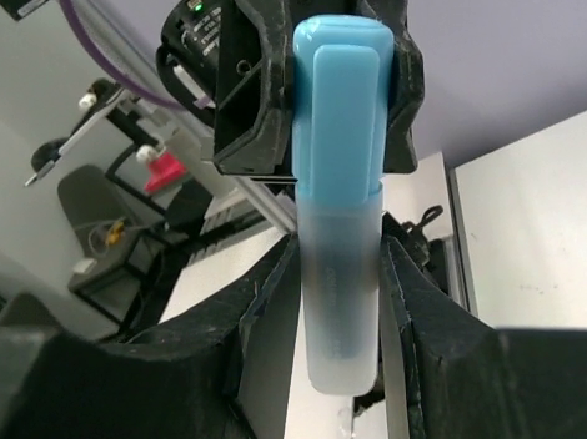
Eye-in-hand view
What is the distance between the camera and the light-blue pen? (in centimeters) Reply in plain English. Maybe 11.5cm.
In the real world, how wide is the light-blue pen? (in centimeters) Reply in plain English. Probably around 2.3cm.
